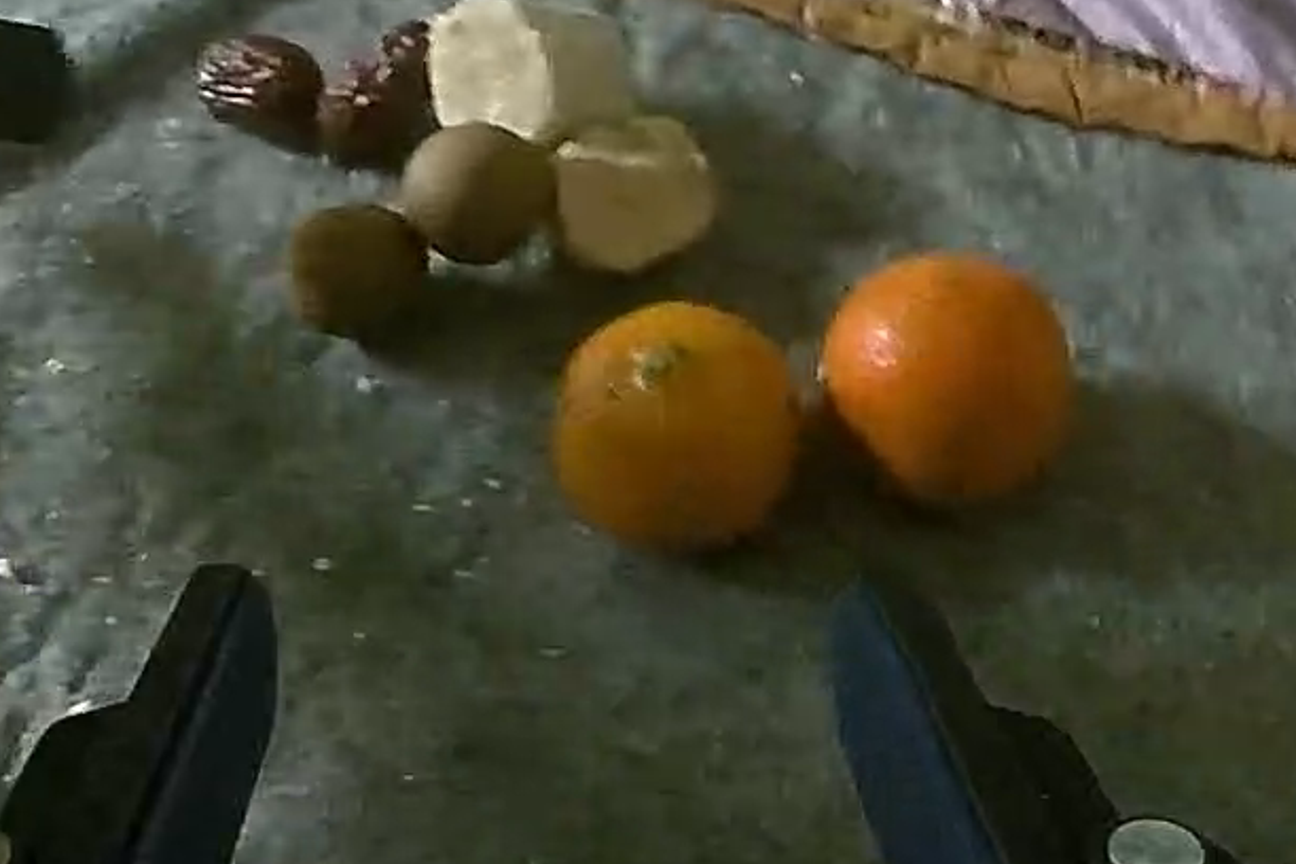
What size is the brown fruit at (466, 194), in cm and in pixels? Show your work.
True size ≈ 2.4 cm
Opposite edges: (401, 194), (555, 194)
Size in pixels = 555 − 401 = 154 px
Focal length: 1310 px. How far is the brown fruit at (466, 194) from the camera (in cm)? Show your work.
Distance from the camera = focal length × true size ÷ size in pixels = 1310 × 2.4 ÷ 154 = 20.4 cm
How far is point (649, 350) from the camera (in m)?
0.17
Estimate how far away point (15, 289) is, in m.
0.23
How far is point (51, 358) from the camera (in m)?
0.21
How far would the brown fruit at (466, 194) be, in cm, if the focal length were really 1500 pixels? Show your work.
Distance from the camera = focal length × true size ÷ size in pixels = 1500 × 2.4 ÷ 154 = 23.4 cm
